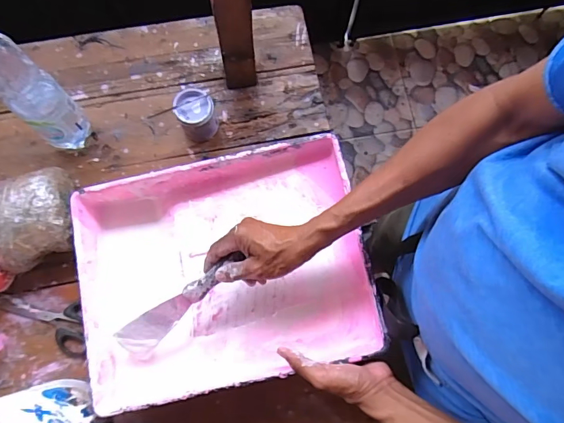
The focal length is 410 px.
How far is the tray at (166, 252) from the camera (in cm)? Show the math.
Edges: (82, 304), (362, 242)
Real size: about 37.3 cm
Size in pixels = sqrt((362 - 82)^2 + (304 - 242)^2) = 287 px
Distance from the camera = focal length * real size / size in pixels = 410 * 37.3 / 287 = 53.3 cm
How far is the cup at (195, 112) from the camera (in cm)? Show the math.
Edges: (196, 88), (196, 142)
Real size: about 8.2 cm
Size in pixels = 142 - 88 = 54 px
Distance from the camera = focal length * real size / size in pixels = 410 * 8.2 / 54 = 62.3 cm
